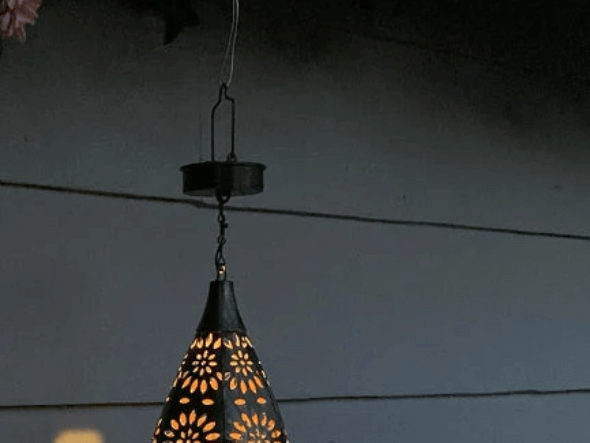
| the hanging lantern at (218,390) camera distance (cm) | 138 |
| the black lantern cap at (222,179) camera distance (cm) | 140 |
| the small chain link camera distance (cm) | 144 |
| the surface at (51,442) camera distance (cm) | 152 |
| the surface at (21,393) camera distance (cm) | 150 |
| the surface at (502,59) camera distance (cm) | 185 |
